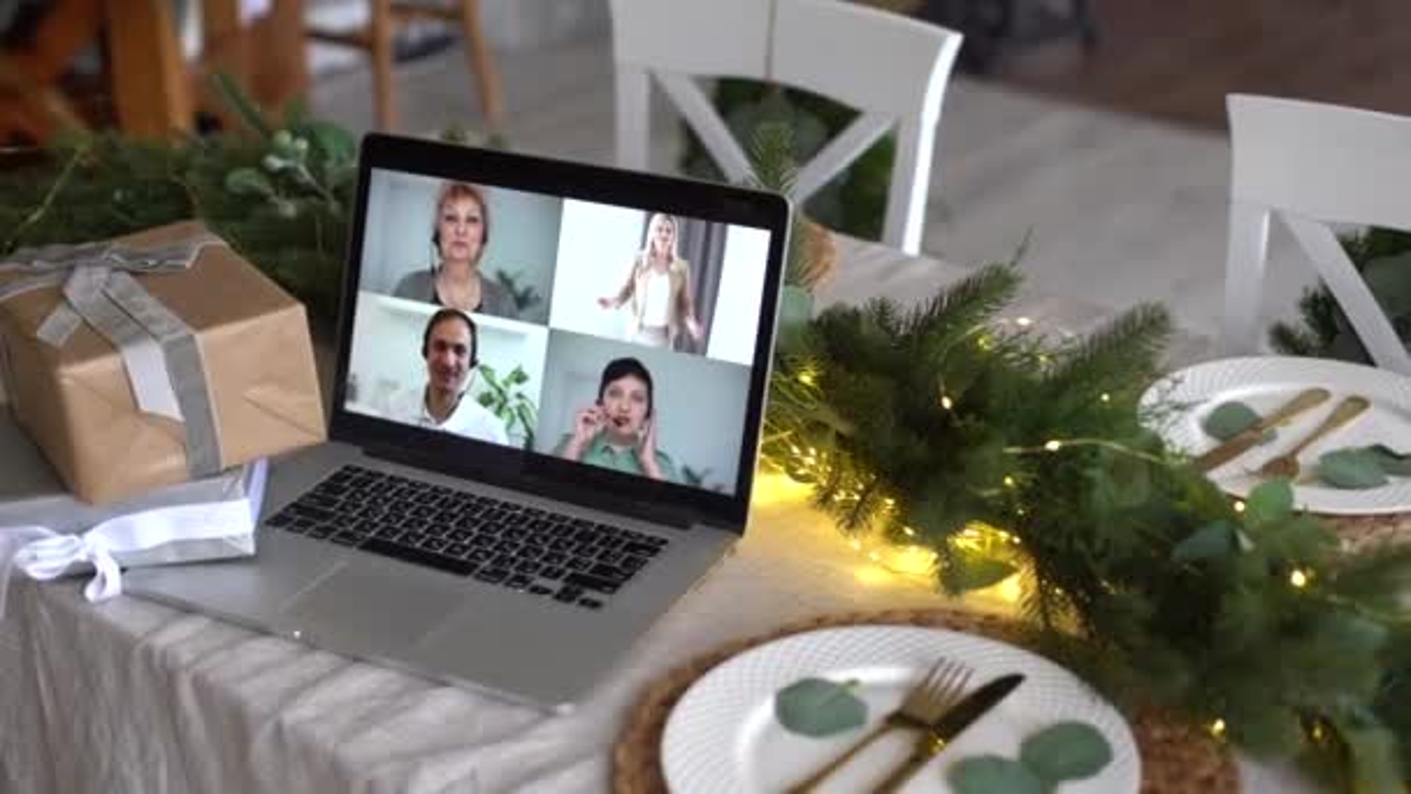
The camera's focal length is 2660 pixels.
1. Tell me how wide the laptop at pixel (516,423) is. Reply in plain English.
I'd say 0.36 m.
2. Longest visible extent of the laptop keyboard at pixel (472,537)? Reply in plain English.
0.28 m.
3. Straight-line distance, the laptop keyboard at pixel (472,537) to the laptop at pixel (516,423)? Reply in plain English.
My estimate is 0.11 m.
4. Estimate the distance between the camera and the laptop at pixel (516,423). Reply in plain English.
I'd say 2.09 m.
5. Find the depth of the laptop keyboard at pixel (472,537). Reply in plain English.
I'd estimate 2.04 m.
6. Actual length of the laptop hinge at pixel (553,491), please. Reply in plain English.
Roughly 0.27 m.
